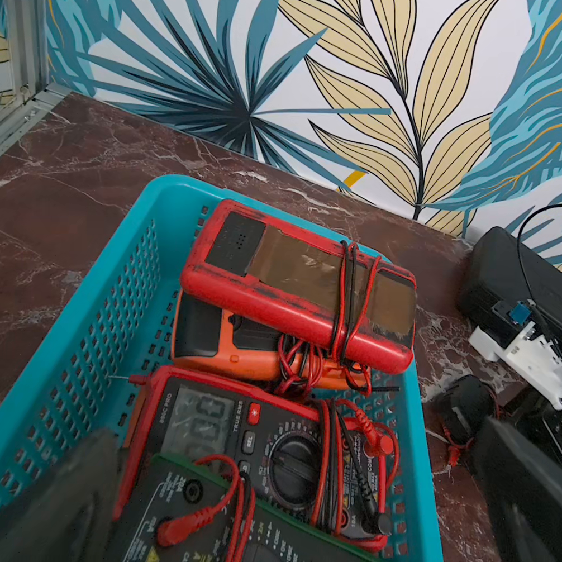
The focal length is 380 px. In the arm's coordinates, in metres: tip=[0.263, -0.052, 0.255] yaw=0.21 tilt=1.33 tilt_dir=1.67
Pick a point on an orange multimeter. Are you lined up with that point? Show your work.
Orange multimeter: pixel (223, 344)
Spot straight below the gripper: (192, 538)
Offset right in the picture ≈ 0.011 m
Offset up in the picture ≈ 0.124 m
Picture right, in the arm's axes = (cos(yaw), sin(yaw)) = (cos(0.21), sin(0.21)) = (0.978, 0.208)
Picture up, in the arm's axes = (-sin(yaw), cos(yaw)) = (-0.208, 0.978)
Move = offset right × picture right + offset up × picture up = 0.011 × (0.978, 0.208) + 0.124 × (-0.208, 0.978) = (-0.015, 0.124) m
Target = tip + move = (0.263, -0.052) + (-0.015, 0.124) = (0.248, 0.072) m
Distance to move = √((-0.015)² + 0.124²) = 0.125 m
Lined up (within 0.02 m)? 0.125 ≥ 0.02, so no
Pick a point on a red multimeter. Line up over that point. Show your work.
Red multimeter: pixel (264, 267)
Spot straight below the gripper: (192, 538)
Offset right in the picture ≈ 0.023 m
Offset up in the picture ≈ 0.163 m
Picture right, in the arm's axes = (cos(yaw), sin(yaw)) = (cos(0.21), sin(0.21)) = (0.978, 0.208)
Picture up, in the arm's axes = (-sin(yaw), cos(yaw)) = (-0.208, 0.978)
Move = offset right × picture right + offset up × picture up = 0.023 × (0.978, 0.208) + 0.163 × (-0.208, 0.978) = (-0.011, 0.164) m
Target = tip + move = (0.263, -0.052) + (-0.011, 0.164) = (0.252, 0.112) m
Distance to move = √((-0.011)² + 0.164²) = 0.164 m
Lined up before the move (within 0.02 m)? 0.164 ≥ 0.02, so no
